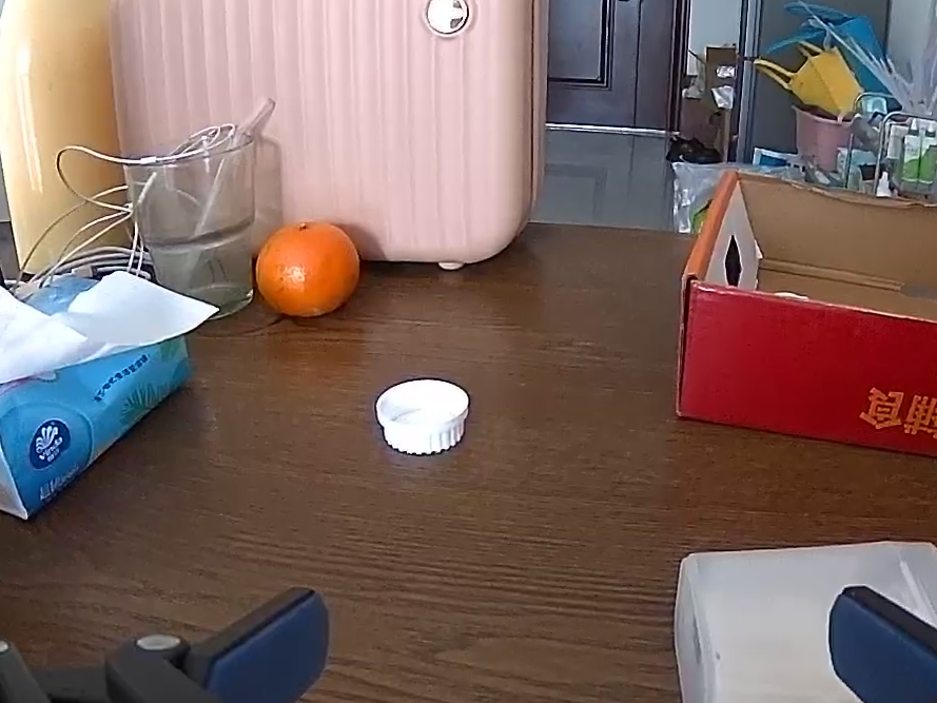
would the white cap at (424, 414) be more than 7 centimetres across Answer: nope
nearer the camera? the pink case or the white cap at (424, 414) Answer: The white cap is closer.
